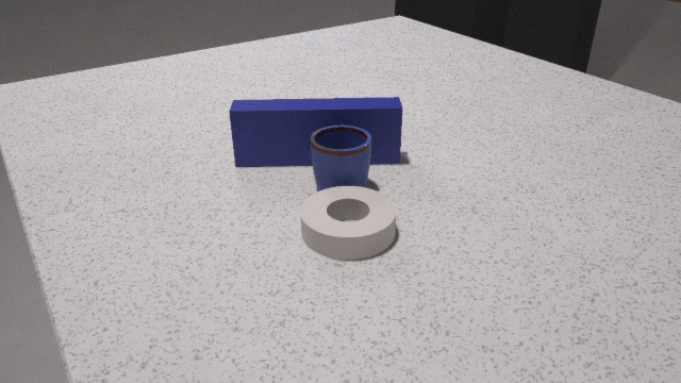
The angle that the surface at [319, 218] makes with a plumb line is 90 degrees.
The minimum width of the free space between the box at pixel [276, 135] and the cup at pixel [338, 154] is 0.017 meters.
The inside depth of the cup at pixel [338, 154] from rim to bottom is 0.043 meters.
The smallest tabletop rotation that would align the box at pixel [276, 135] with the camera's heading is 89 degrees.
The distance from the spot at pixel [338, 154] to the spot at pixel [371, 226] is 0.070 meters.
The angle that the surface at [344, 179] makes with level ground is 84 degrees.
